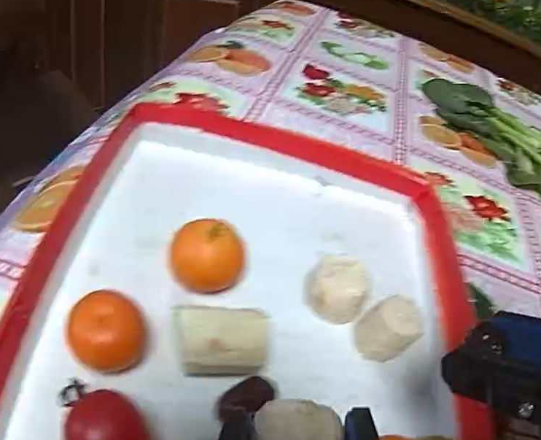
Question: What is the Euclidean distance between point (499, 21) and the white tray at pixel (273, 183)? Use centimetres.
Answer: around 121.0 cm

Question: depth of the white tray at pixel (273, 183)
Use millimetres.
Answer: around 288 mm

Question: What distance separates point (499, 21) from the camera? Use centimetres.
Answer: around 111.4 cm

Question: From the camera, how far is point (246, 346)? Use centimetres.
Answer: around 16.9 cm

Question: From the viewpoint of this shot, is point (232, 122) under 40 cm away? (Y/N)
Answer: Y

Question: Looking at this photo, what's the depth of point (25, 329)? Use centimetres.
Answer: around 16.5 cm

